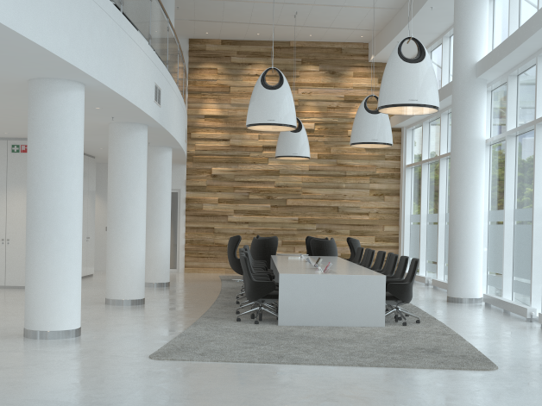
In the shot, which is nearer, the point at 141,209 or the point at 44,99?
the point at 44,99

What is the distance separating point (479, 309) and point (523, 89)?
3962 millimetres

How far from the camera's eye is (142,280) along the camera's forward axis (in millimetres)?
13204

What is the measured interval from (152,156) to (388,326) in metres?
7.96

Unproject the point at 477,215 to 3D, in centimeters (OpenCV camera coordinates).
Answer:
(394, 23, 1447)

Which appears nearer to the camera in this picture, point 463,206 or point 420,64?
point 420,64

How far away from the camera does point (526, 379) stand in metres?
7.11

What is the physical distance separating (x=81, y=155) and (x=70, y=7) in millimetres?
1899

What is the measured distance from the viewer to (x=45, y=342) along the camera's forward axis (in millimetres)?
8882

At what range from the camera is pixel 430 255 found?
64.5ft

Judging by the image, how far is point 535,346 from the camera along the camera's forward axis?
30.2 ft

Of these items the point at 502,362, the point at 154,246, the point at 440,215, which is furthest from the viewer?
the point at 440,215

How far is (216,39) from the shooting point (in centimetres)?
2212

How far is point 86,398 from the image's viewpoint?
608 centimetres

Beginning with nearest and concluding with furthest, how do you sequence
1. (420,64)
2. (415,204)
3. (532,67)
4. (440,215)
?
(420,64)
(532,67)
(440,215)
(415,204)

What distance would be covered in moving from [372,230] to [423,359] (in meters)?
13.9

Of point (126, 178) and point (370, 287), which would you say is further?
point (126, 178)

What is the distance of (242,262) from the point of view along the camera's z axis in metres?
10.9

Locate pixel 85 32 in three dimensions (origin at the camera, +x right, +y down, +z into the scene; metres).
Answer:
(-2.09, -1.93, 8.82)

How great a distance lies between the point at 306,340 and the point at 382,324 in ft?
5.80

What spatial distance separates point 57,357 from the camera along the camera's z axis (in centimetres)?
794

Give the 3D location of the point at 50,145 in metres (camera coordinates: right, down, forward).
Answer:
(-2.61, -0.68, 9.18)

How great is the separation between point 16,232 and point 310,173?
29.3 ft
